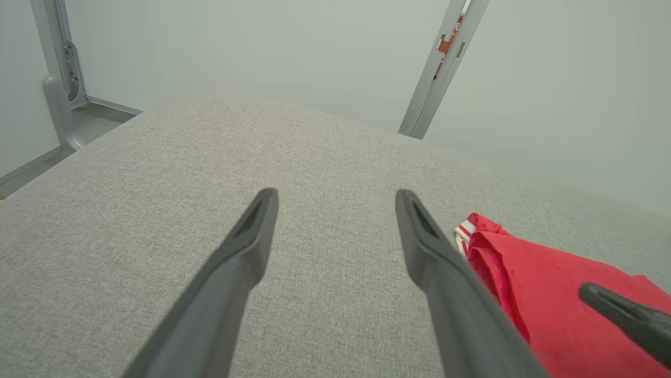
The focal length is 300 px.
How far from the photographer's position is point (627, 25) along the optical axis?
0.61 meters

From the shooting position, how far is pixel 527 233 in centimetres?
33.7

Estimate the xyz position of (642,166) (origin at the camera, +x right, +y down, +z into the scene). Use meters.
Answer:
(0.833, -0.061, 0.777)

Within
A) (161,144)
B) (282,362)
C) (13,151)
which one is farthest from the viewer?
(13,151)

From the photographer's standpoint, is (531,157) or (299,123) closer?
(299,123)

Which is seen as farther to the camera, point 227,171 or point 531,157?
point 531,157

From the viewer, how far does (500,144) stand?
796mm

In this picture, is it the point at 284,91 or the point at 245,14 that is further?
the point at 284,91

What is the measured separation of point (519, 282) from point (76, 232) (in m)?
0.34

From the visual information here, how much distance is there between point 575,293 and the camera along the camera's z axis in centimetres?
23.3

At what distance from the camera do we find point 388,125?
81.0 centimetres

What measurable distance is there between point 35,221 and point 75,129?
62.6 centimetres

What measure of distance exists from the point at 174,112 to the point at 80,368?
0.32m

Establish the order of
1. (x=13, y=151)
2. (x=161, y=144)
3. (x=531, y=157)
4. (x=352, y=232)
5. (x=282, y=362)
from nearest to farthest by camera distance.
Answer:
(x=282, y=362) → (x=352, y=232) → (x=161, y=144) → (x=13, y=151) → (x=531, y=157)

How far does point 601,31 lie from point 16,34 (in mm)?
1202

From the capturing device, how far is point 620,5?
1.940 ft

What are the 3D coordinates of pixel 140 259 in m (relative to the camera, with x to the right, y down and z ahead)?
(-0.143, 0.052, 0.211)

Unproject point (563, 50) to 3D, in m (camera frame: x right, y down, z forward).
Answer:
(0.519, -0.316, 0.654)

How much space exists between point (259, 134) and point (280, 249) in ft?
0.61

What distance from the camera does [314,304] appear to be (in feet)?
0.71

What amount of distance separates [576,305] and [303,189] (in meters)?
0.25

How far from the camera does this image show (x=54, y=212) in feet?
0.74

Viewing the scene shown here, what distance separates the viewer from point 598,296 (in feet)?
0.53
